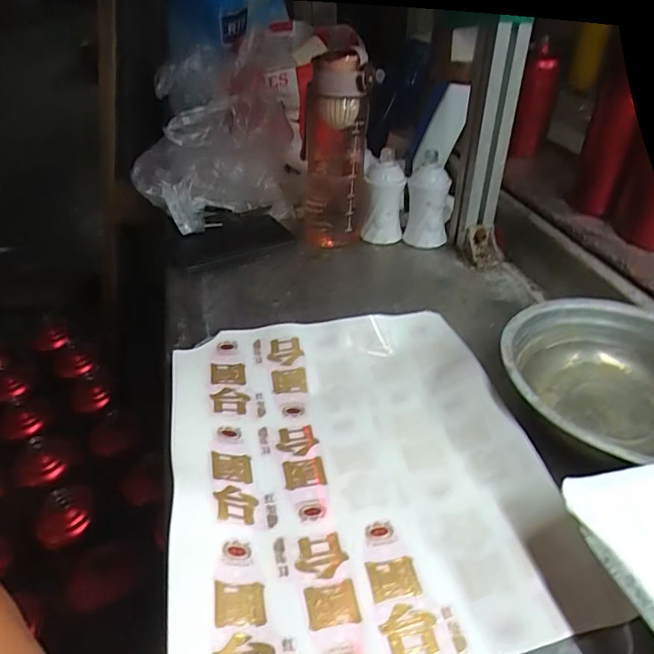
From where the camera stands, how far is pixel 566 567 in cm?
32.6

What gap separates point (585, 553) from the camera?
0.32m

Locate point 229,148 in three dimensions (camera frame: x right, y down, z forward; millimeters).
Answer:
(-137, -251, 727)

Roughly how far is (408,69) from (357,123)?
0.44m

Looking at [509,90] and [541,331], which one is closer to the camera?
[541,331]

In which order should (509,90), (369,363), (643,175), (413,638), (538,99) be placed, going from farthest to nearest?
1. (538,99)
2. (643,175)
3. (509,90)
4. (369,363)
5. (413,638)

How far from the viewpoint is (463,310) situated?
0.61 m

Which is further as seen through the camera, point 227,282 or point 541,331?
point 227,282

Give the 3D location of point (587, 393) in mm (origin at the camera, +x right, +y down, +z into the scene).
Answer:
(238, 60, 471)

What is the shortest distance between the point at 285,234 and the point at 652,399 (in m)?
0.47

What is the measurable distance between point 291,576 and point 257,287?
0.38m

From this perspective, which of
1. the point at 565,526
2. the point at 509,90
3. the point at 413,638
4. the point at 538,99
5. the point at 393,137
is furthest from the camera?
the point at 393,137

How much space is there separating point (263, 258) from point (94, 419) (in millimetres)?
354

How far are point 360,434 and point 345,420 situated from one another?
1.9cm

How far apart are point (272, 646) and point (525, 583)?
162 millimetres

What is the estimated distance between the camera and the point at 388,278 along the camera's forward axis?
0.66 meters

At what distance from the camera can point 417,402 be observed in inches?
17.94

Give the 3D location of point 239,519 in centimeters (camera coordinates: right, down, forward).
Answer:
(-6.0, 13.3, 35.5)

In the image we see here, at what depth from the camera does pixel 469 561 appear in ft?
1.11

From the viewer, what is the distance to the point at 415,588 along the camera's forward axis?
32.5 centimetres

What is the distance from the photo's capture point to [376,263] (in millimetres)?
693

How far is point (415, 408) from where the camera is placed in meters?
0.45

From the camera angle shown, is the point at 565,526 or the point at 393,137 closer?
the point at 565,526
